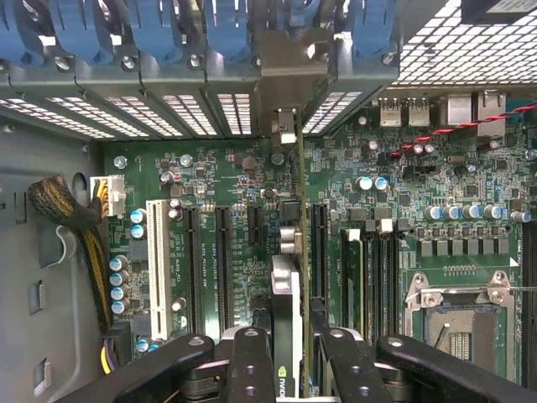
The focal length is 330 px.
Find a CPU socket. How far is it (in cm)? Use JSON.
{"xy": [457, 311], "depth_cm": 21.8}
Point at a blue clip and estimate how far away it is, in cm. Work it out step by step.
Location: (227, 25)
Edge pixels: (207, 32), (248, 29)
Span in the image = √((248 − 207)² + (32 − 29)²) = 41 px
Real span ≈ 1.2 cm
Distance from the camera = focal length × real span / span in the image = 330 × 1.2 / 41 = 9.7 cm
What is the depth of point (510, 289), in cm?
21.7
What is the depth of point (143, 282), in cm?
21.2
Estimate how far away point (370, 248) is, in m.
0.214
